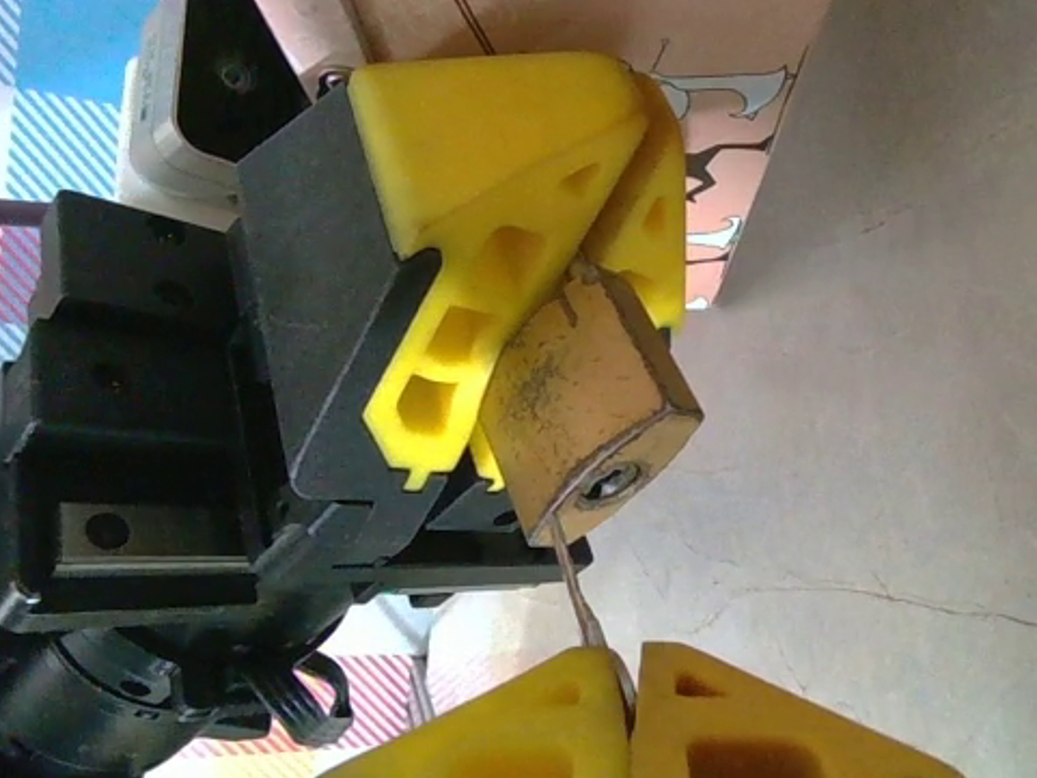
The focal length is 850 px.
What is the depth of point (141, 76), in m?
0.171
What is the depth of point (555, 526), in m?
0.112
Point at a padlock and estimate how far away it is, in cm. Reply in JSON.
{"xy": [583, 406], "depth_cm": 10.9}
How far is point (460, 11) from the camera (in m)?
0.120
